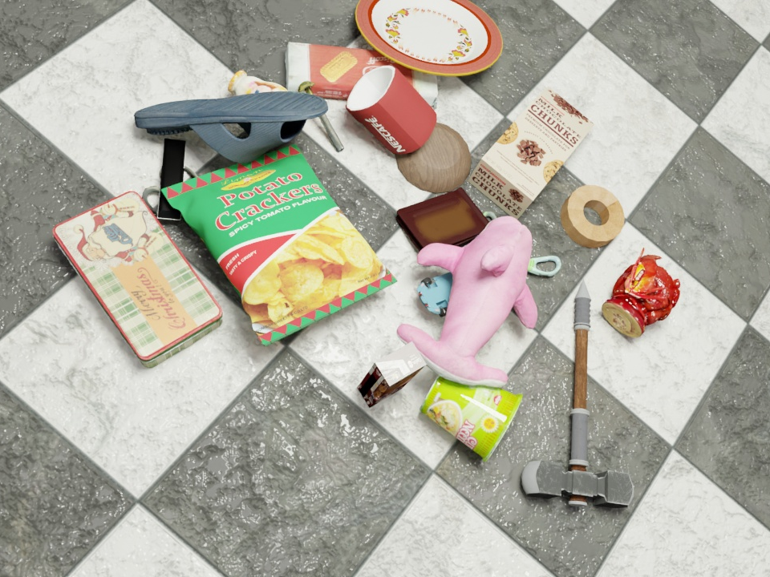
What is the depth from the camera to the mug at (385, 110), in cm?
104.3
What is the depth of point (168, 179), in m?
0.956
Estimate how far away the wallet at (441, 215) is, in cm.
104.7
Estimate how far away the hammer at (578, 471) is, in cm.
102.3
